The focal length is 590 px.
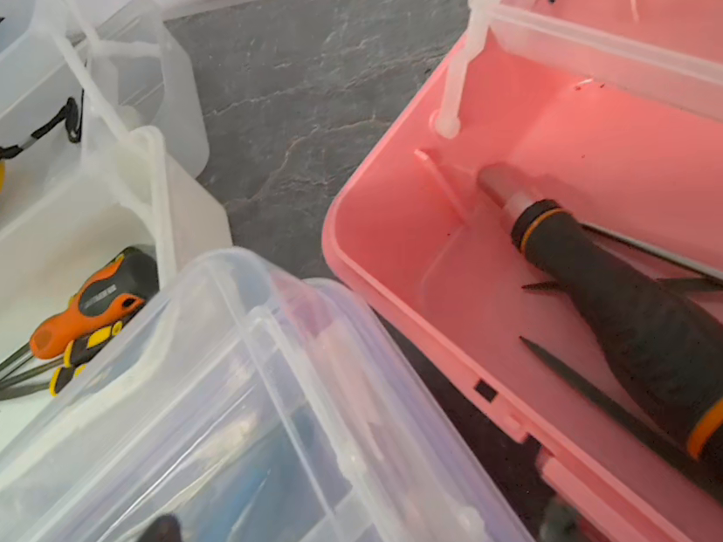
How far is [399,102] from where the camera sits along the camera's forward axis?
338mm

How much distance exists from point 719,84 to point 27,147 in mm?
381

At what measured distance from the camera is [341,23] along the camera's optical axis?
39.8cm

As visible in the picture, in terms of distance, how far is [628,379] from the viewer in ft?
0.657

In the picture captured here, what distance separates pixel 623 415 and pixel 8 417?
0.366 metres

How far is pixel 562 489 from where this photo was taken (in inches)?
6.03

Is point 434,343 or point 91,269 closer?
point 434,343

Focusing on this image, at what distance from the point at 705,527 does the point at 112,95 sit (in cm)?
33.6

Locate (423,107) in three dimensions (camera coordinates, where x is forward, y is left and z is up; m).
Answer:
(0.229, -0.025, 0.061)

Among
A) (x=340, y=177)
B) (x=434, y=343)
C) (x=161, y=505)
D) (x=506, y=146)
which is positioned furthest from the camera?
(x=340, y=177)

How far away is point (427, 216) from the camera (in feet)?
0.842

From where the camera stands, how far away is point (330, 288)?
0.602ft

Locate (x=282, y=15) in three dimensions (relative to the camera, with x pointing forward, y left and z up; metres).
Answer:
(0.440, 0.061, 0.185)

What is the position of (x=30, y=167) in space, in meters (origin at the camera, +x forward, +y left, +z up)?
(0.363, 0.208, 0.062)

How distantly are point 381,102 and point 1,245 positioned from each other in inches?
8.81

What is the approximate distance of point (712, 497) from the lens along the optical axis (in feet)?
0.629

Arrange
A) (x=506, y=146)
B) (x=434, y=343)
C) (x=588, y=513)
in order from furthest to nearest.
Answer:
(x=506, y=146) → (x=434, y=343) → (x=588, y=513)

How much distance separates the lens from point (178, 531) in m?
0.096

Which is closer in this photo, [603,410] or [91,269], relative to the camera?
[603,410]

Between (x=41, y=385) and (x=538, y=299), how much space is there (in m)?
0.312

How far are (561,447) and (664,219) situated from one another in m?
0.123

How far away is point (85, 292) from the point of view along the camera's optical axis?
1.086ft

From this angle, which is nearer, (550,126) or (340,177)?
(550,126)
